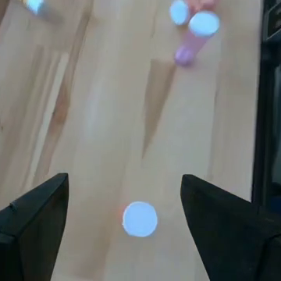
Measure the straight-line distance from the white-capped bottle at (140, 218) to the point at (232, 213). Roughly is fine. A straight line from the white-capped bottle at (140, 218) to the point at (232, 213) would be 125 mm long.
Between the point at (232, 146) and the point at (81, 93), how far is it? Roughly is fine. In the real scene, the point at (81, 93) and the point at (232, 146) are separated by 182 mm, point to point.
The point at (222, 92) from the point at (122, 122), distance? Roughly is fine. The straight-line distance between the point at (222, 92) and the point at (122, 122) is 127 mm.
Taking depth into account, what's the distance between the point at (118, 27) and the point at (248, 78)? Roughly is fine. The estimated distance from the point at (248, 78) to the point at (118, 27) is 172 mm.
